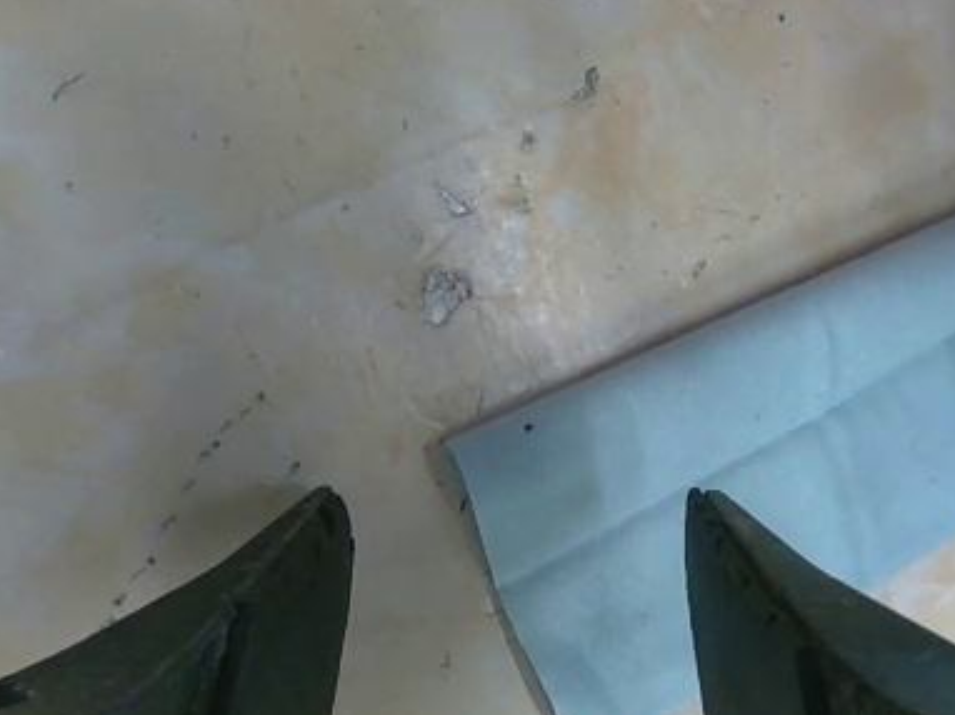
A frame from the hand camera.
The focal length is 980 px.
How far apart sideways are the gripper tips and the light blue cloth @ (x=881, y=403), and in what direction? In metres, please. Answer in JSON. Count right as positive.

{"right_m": 0.071}

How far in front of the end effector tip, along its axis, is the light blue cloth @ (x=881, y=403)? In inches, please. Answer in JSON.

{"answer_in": 1.6}

